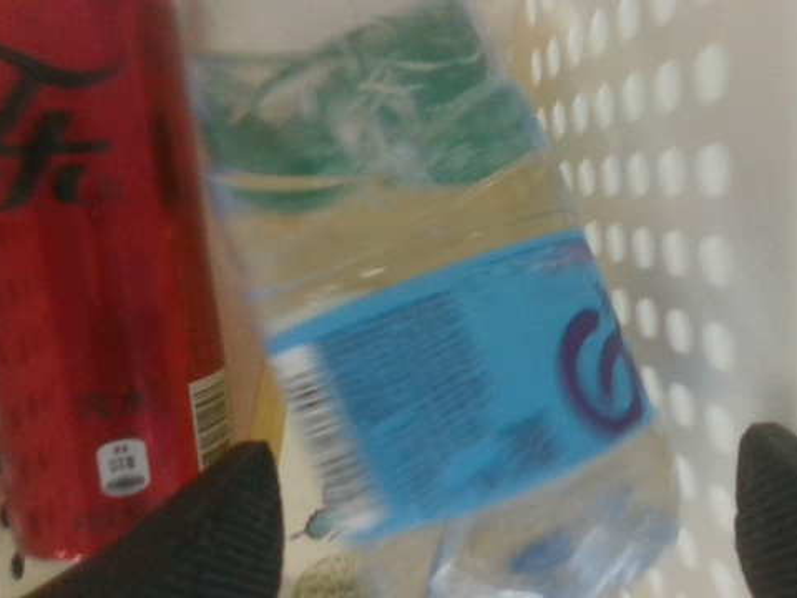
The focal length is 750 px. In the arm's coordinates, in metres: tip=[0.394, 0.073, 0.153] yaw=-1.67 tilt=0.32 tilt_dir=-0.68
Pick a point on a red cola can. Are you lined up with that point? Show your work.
Red cola can: at (75, 268)
Where the gripper would land: (474, 426)
Error right in the picture ~ -0.083 m
Error up in the picture ~ 0.037 m
Picture right, in the arm's axes = (cos(yaw), sin(yaw)) = (cos(-1.67), sin(-1.67)) = (-0.099, -0.995)
Picture up, in the arm's axes = (-sin(yaw), cos(yaw)) = (0.995, -0.099)
Move = error right * picture right + error up * picture up = -0.083 * (-0.099, -0.995) + 0.037 * (0.995, -0.099) = (0.045, 0.079) m
Goal = tip + move = (0.394, 0.073) + (0.045, 0.079) = (0.439, 0.152) m
Distance to move = sqrt(0.045**2 + 0.079**2) = 0.091 m
Lined up (within 0.02 m)? 0.091 >= 0.02, so no
